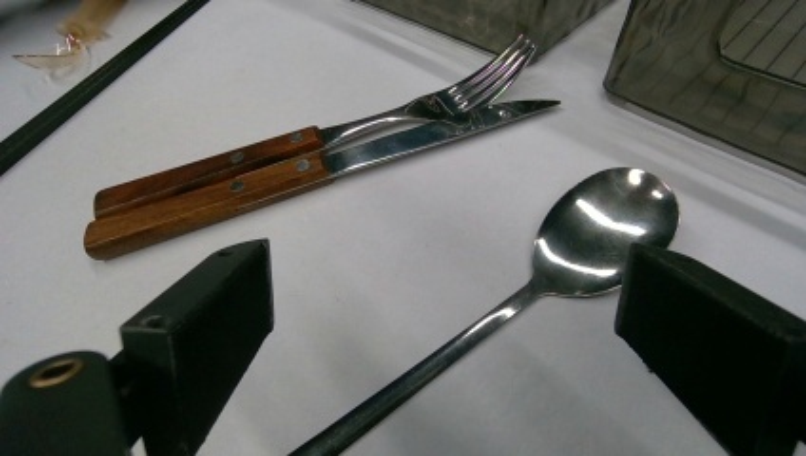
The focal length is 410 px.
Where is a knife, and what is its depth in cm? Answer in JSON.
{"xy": [137, 227], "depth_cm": 15.7}
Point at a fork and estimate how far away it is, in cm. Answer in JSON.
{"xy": [440, 105], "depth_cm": 19.0}
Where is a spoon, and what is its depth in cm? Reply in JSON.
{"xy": [616, 211], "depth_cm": 13.0}
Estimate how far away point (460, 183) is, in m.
0.166
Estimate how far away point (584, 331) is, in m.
0.126
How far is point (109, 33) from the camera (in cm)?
28.1
